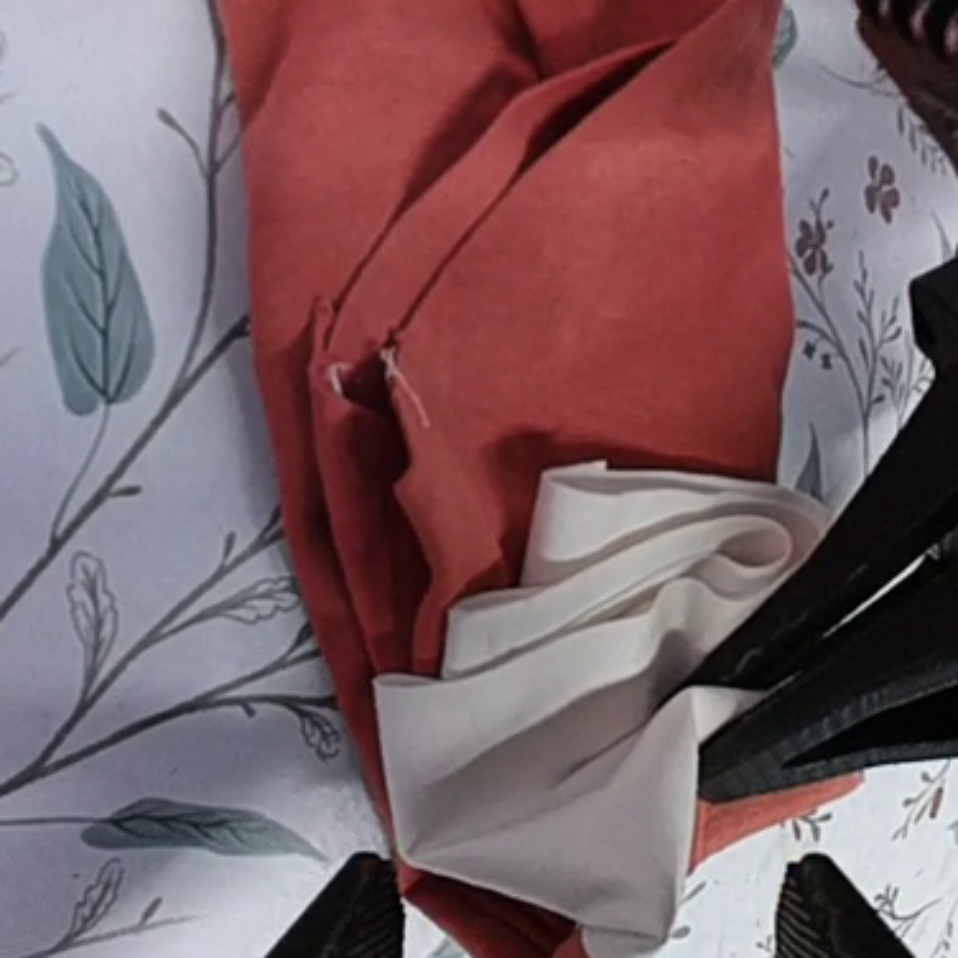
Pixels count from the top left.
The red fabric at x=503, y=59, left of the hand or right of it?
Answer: Left, judging by the image.
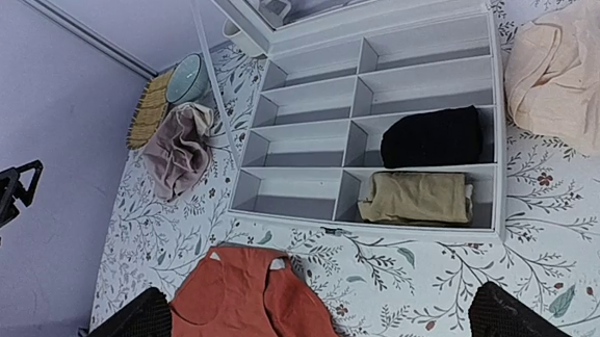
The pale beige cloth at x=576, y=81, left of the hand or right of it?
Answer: Right, judging by the image.
